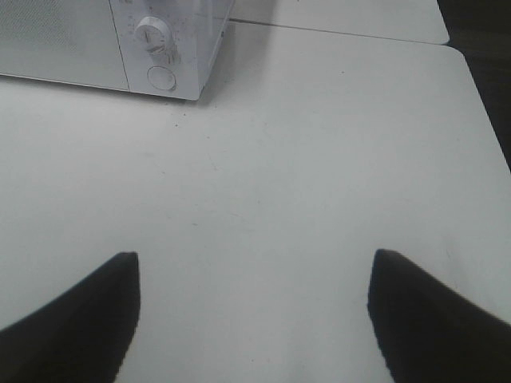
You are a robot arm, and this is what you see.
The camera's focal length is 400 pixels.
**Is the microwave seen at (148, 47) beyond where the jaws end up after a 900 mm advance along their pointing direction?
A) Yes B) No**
B

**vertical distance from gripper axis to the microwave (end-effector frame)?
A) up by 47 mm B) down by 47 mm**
A

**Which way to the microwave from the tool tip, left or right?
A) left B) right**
A

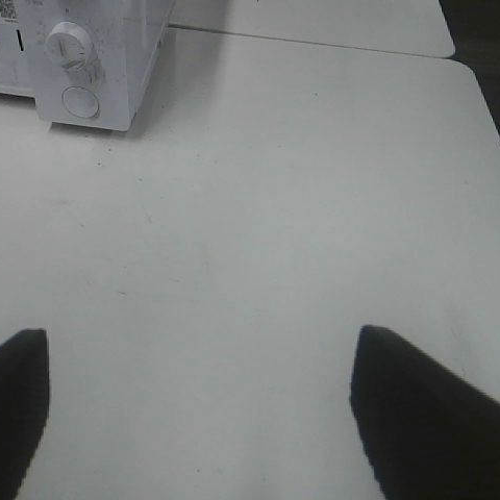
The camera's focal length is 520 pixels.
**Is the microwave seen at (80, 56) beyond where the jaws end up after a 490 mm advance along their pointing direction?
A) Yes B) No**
B

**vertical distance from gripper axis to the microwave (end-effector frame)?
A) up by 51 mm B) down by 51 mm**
A

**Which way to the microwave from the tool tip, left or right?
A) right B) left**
B

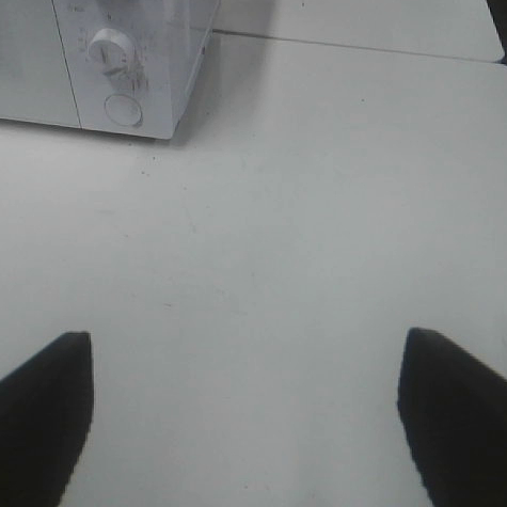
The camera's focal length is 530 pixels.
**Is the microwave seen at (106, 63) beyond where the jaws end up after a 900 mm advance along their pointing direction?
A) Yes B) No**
B

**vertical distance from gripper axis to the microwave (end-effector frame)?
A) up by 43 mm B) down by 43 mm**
A

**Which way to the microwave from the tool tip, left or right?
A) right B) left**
B

